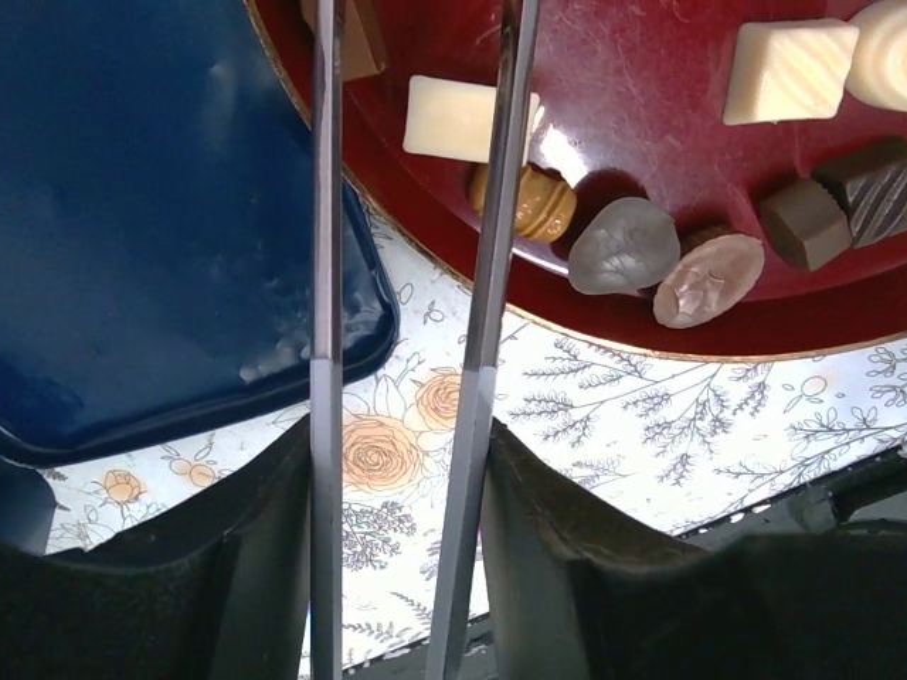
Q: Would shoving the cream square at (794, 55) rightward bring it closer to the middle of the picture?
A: no
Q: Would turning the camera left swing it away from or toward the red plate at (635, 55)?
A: away from
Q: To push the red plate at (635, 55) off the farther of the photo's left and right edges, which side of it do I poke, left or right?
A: right
